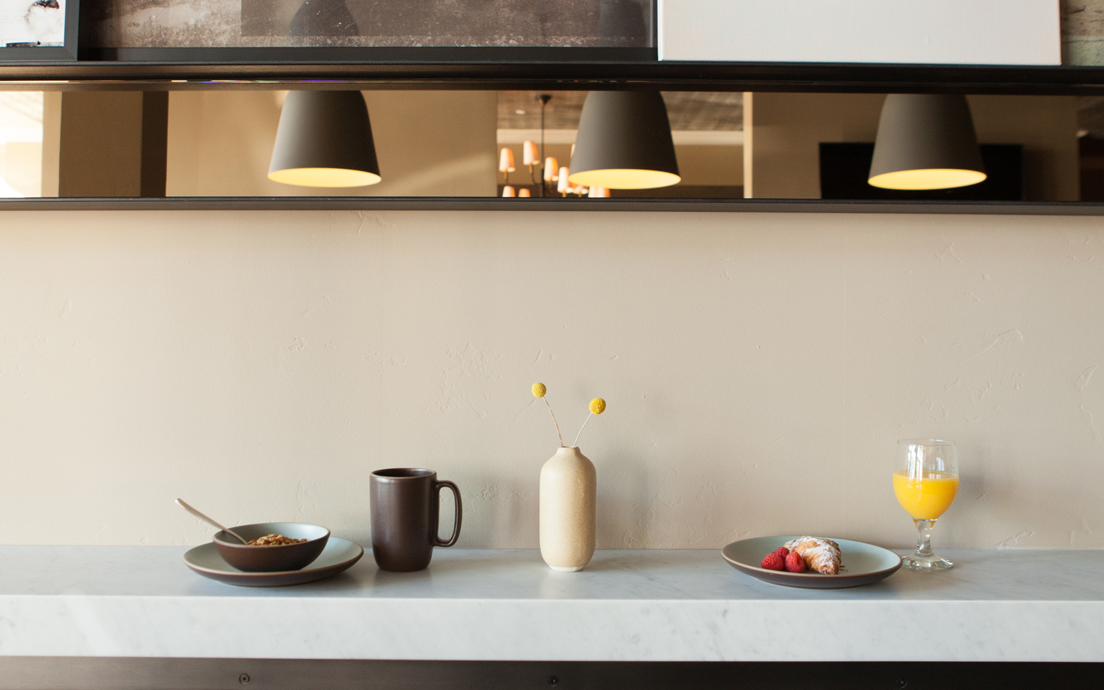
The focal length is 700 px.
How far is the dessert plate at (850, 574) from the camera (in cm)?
102.4
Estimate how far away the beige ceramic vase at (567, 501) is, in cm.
104.2
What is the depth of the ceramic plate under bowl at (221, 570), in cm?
98.2
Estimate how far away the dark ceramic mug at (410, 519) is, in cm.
103.7
